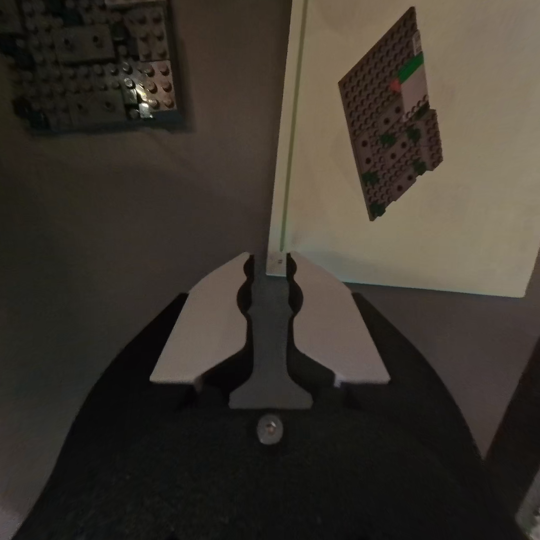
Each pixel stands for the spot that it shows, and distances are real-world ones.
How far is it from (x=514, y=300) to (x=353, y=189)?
5.47 inches

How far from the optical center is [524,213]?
0.483 feet

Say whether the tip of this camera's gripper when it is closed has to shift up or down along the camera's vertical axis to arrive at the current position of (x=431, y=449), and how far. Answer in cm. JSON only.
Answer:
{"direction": "down", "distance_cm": 4.8}

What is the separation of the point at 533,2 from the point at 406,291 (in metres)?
0.173

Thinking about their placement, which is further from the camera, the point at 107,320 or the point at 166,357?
the point at 107,320

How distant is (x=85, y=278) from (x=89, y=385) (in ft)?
0.267

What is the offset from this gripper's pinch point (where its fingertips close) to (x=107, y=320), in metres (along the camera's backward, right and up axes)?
(-0.016, -0.115, -0.044)

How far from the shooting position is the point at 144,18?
4.62 inches

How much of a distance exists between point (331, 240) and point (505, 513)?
0.411 feet

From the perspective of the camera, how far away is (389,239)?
5.87 inches

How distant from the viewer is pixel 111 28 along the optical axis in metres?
0.124

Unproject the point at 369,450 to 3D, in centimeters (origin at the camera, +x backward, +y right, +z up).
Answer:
(-4.6, 2.0, -3.7)

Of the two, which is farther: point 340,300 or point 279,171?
point 279,171

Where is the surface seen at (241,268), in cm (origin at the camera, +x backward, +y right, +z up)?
(-11.0, -1.4, 0.1)

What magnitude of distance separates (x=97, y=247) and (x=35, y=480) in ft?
0.658

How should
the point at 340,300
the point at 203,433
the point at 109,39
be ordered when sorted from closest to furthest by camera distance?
the point at 203,433 → the point at 340,300 → the point at 109,39

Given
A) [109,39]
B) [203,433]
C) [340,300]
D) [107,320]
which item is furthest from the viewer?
[107,320]

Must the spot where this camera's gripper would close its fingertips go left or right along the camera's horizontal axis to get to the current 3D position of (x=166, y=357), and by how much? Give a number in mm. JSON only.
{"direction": "left", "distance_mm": 31}

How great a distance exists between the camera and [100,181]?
0.144 metres

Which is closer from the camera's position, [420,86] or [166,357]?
[166,357]

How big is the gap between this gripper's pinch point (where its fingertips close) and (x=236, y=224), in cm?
3.1

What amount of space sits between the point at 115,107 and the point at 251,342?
155 millimetres

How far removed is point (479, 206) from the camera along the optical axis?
146 mm

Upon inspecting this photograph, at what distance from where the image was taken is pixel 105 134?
0.139 meters

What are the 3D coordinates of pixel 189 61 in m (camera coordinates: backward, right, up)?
(-0.133, -0.047, 0.122)

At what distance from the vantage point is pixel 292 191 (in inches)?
5.65

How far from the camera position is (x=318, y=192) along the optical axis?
14.4 centimetres
